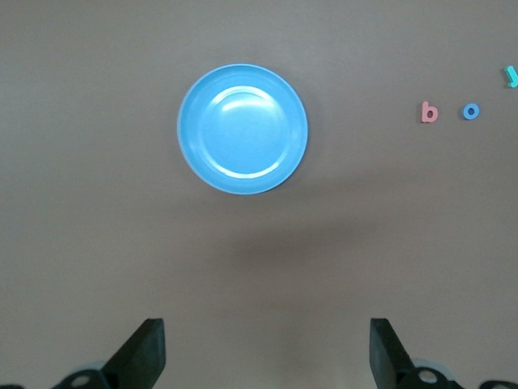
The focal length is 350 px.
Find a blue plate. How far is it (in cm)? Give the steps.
Position in the image: (194, 145)
Endpoints: (177, 129), (308, 129)
Apparent size = 308 − 177 = 131 px
Physical size ≈ 19.9 cm
Distance from the camera = focal length × physical size ÷ apparent size = 350 × 19.9 ÷ 131 = 53.2 cm
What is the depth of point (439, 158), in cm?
57.2
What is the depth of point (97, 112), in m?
0.545
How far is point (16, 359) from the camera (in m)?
0.635
